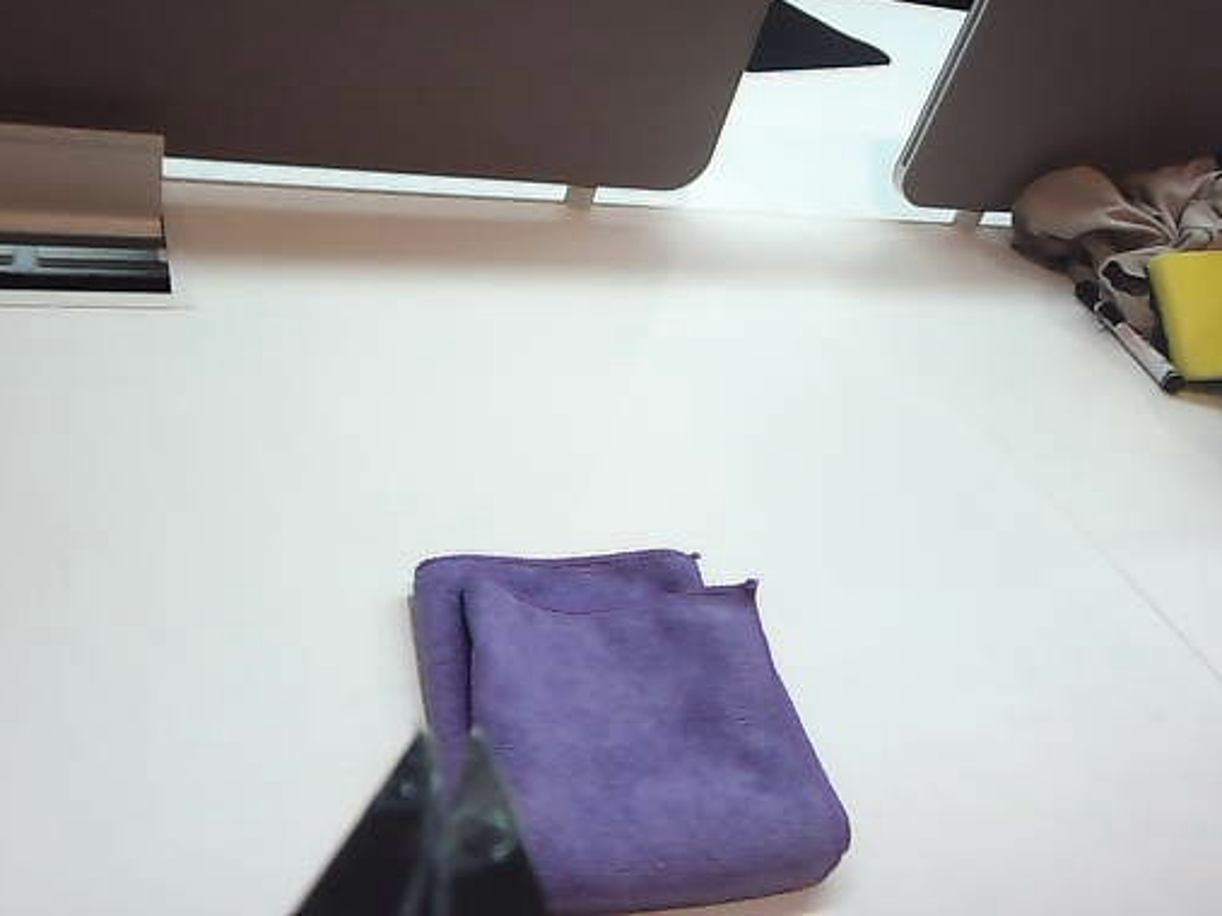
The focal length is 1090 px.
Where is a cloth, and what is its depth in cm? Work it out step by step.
Pixel: (635, 721)
Edges: (438, 749), (791, 701)
Size in the image = sqrt((791 - 438)**2 + (749 - 701)**2) = 356 px
True size ~ 15.5 cm
Depth = focal length * true size / size in the image = 1090 * 15.5 / 356 = 47.5 cm
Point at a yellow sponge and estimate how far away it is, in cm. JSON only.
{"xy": [1213, 309], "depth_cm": 86.2}
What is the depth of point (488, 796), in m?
0.402
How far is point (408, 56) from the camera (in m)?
0.735
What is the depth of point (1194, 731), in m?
0.553
